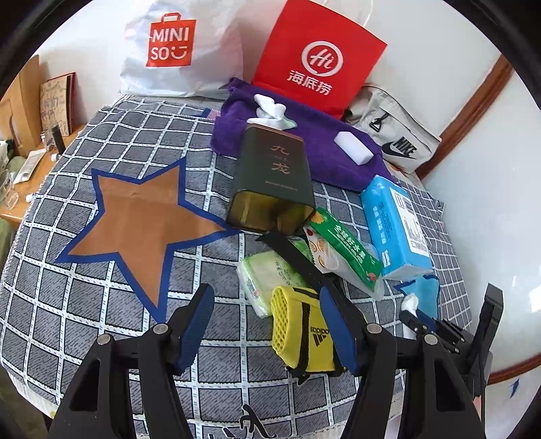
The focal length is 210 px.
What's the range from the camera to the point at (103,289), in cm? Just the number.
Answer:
14.0
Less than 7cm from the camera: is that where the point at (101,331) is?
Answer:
No
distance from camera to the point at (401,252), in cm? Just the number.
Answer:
22.9
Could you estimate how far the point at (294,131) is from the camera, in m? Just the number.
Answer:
0.365
